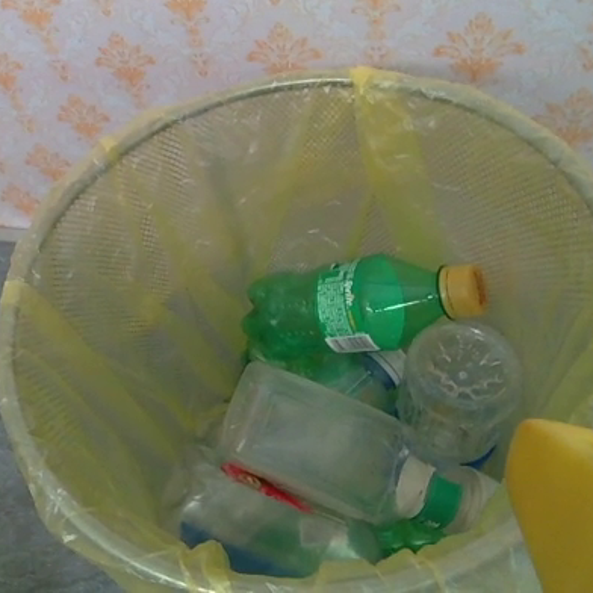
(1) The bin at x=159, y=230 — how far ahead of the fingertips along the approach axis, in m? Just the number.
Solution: 0.256
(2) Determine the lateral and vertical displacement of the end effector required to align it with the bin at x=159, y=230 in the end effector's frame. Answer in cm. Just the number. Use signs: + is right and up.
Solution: [-3.2, -8.9]
